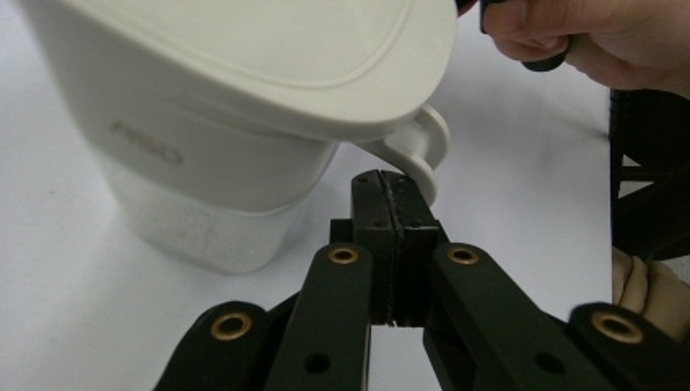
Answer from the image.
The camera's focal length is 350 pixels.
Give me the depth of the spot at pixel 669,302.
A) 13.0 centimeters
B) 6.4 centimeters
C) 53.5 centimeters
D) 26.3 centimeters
D
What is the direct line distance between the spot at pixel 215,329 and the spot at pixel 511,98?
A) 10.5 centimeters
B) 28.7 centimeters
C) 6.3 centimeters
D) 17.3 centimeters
B
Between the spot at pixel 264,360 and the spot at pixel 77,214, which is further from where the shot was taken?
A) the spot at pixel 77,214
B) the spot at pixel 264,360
A
